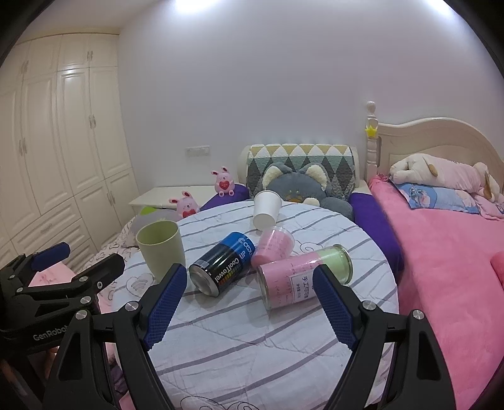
Prompt: From this camera angle, which side of the green cup at <160, 248> should you avoid searching to find the pink jar: right or left?
Response: Left.

Prompt: Does a tool sliding straight from the green cup at <160, 248> to the white paper cup at <266, 209> move toward the image's right edge?
Response: Yes.

Prompt: Does reaching the white paper cup at <266, 209> with the camera take a longer move than reaching the pink jar?
Response: Yes.

